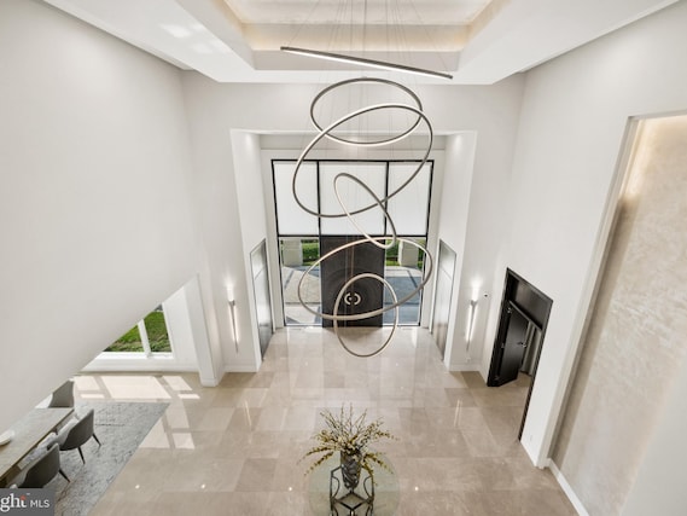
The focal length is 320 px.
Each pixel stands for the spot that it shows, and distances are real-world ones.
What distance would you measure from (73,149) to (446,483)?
21.7 ft

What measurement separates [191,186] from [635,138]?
6.71 metres

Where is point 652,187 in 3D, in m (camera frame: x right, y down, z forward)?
(3.38, -0.77, 3.36)

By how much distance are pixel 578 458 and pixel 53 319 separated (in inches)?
267

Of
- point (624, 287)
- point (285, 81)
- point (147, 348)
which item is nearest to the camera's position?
point (624, 287)

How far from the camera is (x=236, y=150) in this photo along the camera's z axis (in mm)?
6198

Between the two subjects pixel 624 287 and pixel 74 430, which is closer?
pixel 624 287

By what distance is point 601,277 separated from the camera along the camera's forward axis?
4.01m

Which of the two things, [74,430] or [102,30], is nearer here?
[102,30]

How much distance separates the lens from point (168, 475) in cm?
521

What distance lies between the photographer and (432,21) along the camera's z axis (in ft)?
14.1

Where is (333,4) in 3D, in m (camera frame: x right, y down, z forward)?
(-0.11, -3.09, 3.93)

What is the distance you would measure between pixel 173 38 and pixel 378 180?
17.5ft

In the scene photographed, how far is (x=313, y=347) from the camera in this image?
860 cm

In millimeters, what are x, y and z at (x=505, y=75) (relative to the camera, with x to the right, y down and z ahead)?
(2389, -2678, 4613)

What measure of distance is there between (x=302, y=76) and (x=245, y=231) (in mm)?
3176

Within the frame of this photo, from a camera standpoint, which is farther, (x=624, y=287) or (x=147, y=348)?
(x=147, y=348)

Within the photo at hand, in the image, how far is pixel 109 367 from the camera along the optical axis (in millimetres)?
7659

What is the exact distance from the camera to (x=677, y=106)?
9.32 ft

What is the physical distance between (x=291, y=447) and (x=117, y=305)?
11.9ft

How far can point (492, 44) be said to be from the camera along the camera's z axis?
3570 millimetres

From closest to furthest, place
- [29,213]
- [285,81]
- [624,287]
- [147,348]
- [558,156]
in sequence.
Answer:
1. [29,213]
2. [624,287]
3. [558,156]
4. [285,81]
5. [147,348]

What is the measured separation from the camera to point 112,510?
15.4 feet
